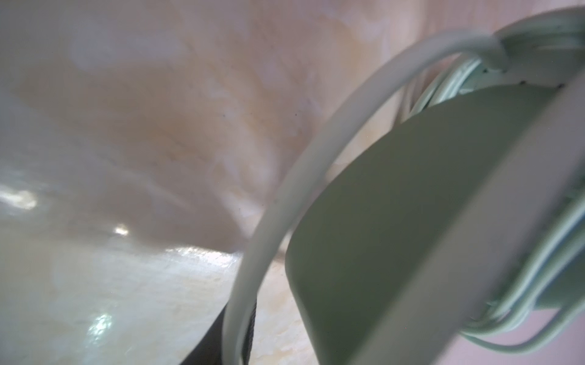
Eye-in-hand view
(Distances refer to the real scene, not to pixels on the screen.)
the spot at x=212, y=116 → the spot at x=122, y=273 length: 6.5 cm
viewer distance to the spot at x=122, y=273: 7.6 cm
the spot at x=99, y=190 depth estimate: 6.1 cm
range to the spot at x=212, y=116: 6.8 cm
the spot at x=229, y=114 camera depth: 7.1 cm
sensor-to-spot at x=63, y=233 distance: 6.1 cm
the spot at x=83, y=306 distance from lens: 7.4 cm
